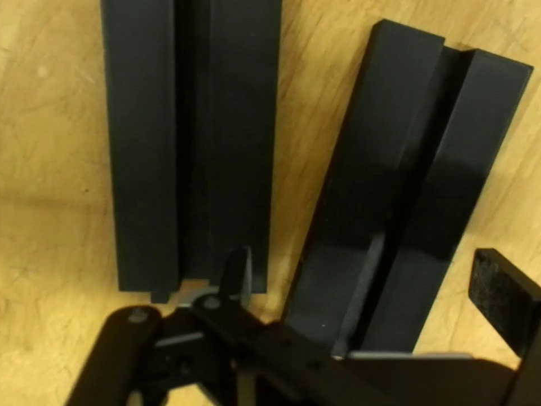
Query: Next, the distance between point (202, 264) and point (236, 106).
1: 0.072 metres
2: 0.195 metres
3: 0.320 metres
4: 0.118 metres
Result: 1
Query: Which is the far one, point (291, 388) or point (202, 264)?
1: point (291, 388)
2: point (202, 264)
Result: 2
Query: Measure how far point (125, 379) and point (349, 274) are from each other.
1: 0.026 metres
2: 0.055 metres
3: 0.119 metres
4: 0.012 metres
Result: 3
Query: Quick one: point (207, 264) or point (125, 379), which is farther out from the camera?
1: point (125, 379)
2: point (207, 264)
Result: 2
